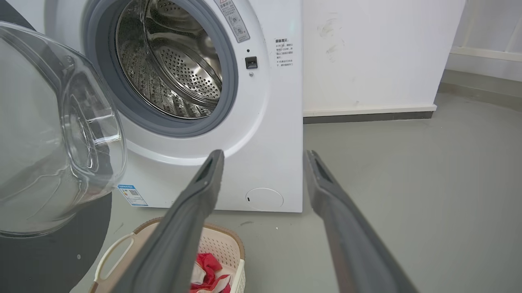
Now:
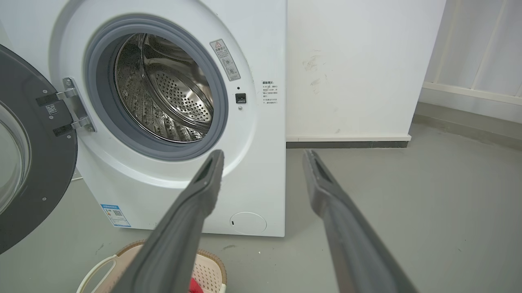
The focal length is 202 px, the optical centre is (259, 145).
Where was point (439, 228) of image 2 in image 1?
[468, 201]
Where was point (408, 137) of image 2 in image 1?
[434, 107]
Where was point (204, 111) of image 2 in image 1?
[213, 88]
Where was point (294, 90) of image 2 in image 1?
[308, 60]
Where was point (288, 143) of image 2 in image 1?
[303, 117]
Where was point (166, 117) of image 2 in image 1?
[175, 95]
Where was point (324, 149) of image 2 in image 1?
[342, 123]
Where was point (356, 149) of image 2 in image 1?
[376, 122]
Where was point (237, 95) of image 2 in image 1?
[247, 59]
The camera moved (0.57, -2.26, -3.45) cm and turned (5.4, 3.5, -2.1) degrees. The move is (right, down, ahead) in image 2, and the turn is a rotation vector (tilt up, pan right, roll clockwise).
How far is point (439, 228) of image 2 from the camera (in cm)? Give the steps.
Same point in image 1: (468, 201)
Lens distortion: too large to triangulate
Estimated depth ≈ 67.1 cm
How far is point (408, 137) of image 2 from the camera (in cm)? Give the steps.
Same point in image 1: (434, 107)
Lens distortion: too large to triangulate
Estimated depth ≈ 106.1 cm
